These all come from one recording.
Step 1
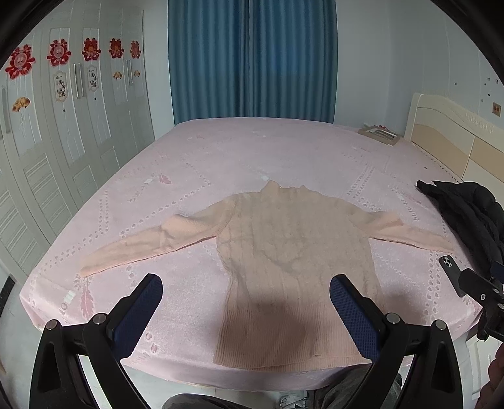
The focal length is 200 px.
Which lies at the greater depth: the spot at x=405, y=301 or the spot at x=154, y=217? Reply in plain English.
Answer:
Farther: the spot at x=154, y=217
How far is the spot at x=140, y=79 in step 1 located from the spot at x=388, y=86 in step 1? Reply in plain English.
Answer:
I get 116.8 inches.
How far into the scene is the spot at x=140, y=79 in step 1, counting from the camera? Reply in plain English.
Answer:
Roughly 69.7 inches from the viewpoint.
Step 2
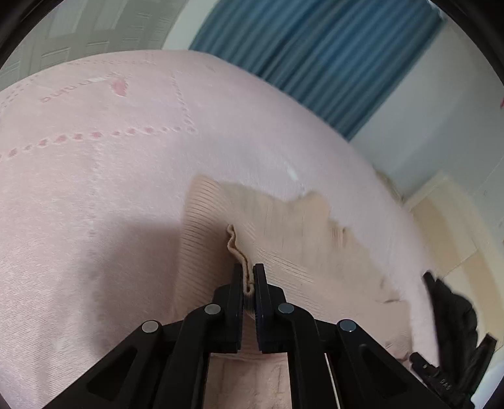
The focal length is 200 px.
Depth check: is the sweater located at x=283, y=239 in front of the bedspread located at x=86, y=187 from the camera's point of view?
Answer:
nope
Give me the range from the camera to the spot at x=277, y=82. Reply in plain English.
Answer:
About 63.6 inches from the camera.
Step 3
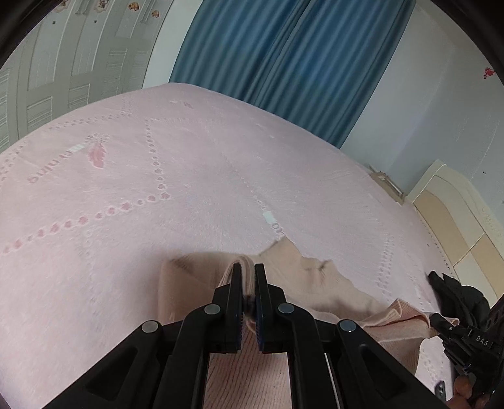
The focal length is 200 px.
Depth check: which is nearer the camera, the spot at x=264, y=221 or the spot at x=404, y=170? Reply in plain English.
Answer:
The spot at x=264, y=221.
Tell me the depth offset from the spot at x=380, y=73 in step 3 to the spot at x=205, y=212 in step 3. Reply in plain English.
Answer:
Around -40.4 inches, I think.
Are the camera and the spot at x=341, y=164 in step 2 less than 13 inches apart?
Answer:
nope
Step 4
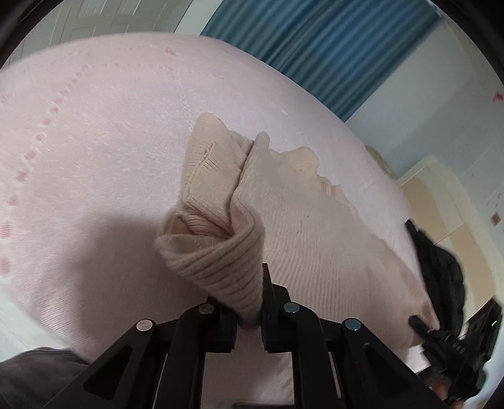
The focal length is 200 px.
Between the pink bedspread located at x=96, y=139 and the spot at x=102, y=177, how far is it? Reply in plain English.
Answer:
approx 2.1 inches
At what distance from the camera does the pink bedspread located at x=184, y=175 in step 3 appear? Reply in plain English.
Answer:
14.8 inches or so.
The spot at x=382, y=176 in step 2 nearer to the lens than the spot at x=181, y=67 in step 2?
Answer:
nope
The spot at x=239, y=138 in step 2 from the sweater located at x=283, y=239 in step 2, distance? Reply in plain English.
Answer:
Around 8.1 inches.
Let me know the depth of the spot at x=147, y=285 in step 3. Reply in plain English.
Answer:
7.6 inches from the camera.
